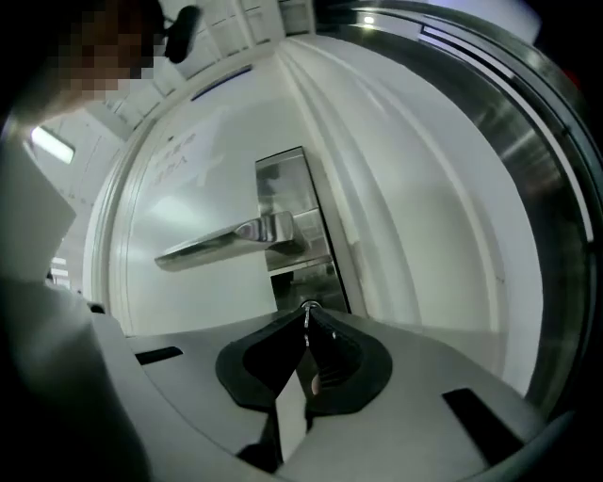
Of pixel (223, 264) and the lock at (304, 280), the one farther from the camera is pixel (223, 264).
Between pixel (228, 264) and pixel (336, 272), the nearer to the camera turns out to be pixel (336, 272).
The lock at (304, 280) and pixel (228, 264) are four inches apart.
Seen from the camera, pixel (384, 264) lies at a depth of four inches.
